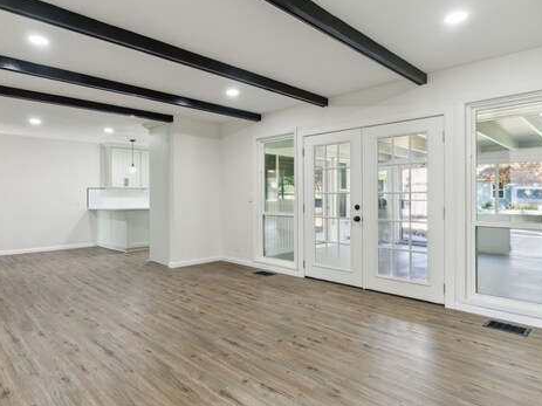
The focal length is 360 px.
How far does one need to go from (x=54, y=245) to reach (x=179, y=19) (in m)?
7.12

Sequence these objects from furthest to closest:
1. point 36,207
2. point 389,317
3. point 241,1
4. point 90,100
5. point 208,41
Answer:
point 36,207 > point 90,100 > point 389,317 > point 208,41 > point 241,1

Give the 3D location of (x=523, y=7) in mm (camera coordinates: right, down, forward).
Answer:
(1838, -1437, 2740)

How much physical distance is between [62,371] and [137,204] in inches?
280

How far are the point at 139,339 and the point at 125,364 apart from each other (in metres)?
0.45

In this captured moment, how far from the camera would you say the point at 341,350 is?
9.77ft

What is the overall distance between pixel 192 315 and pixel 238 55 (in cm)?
269

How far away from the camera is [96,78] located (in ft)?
12.5

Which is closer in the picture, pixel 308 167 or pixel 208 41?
pixel 208 41

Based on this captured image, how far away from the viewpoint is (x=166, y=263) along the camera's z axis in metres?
6.06

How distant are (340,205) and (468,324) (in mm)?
2032

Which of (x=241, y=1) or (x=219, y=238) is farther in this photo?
(x=219, y=238)

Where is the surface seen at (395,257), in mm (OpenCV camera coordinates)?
(1495, 664, 4543)

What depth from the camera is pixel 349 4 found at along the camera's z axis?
255cm

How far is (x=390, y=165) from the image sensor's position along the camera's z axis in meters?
4.53

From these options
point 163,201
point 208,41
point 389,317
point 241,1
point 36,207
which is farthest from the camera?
point 36,207

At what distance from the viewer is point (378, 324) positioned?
11.7 feet

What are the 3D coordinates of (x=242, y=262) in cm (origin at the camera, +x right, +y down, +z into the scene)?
(-51, 104, 627)

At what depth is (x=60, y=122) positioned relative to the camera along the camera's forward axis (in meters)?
6.05

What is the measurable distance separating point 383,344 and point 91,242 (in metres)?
7.58

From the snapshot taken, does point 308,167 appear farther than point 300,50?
Yes

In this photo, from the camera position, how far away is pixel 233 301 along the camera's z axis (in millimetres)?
4229

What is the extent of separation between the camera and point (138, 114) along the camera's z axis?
17.5 ft
